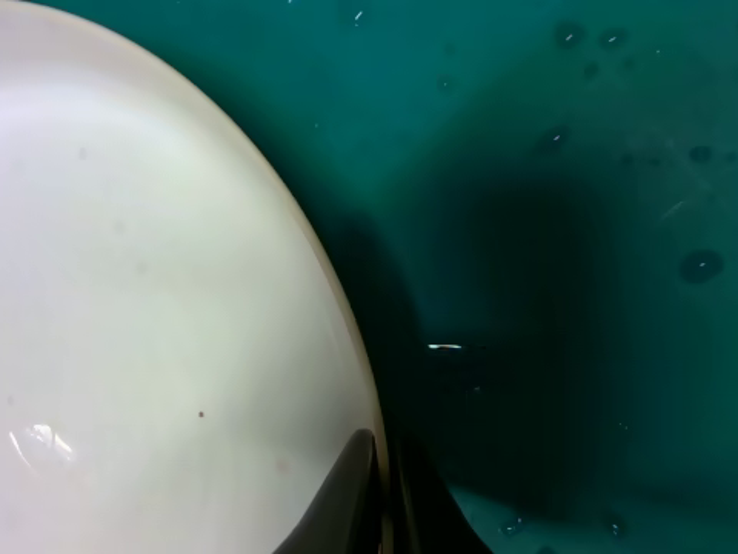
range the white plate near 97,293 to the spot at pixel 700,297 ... 5.1 inches
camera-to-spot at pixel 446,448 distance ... 3.9 inches
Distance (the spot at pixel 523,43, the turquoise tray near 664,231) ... 1.6 inches
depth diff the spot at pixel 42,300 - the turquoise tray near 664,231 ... 1.8 inches
